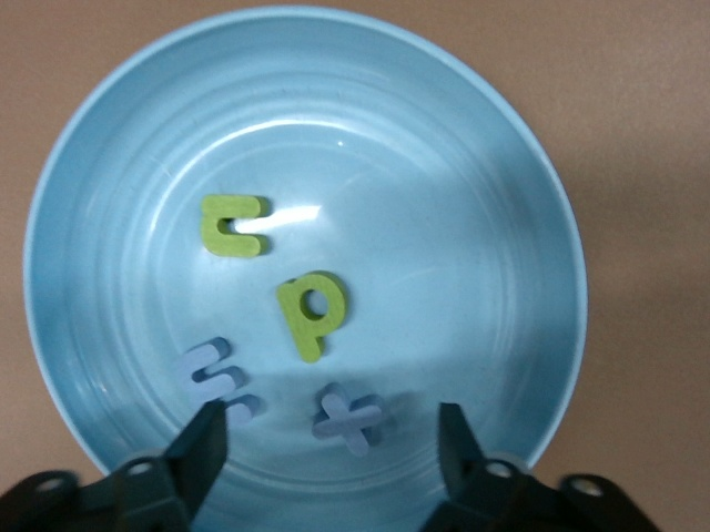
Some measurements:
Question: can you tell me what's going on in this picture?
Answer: a gripper is positioned over a round blue dish with a few small green and bluish-purple letter-like pieces in it, on a brown surface.

Question: Between the spot at <317, 302> and the spot at <357, 38>, what's closest to the camera?
Answer: the spot at <357, 38>

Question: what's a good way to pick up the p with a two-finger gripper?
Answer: pinch it gently by its sides

Question: please estimate depth for the blue plate seen at <444, 222>
Roughly is fine. Spell it out.
Answer: one hundred fifty-eight millimetres

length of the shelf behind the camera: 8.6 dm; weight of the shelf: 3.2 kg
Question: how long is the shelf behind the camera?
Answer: the shelf is 8.6 dm long.

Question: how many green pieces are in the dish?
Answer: two

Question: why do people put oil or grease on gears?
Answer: it cuts down friction and wear so the gears turn smoothly.

Question: how far is the blue plate seen at <444, 222> from the yellow-green c-like letter seen at <214, 228> in real life
Roughly is fine. Spell it out.
Answer: eighty-six millimetres

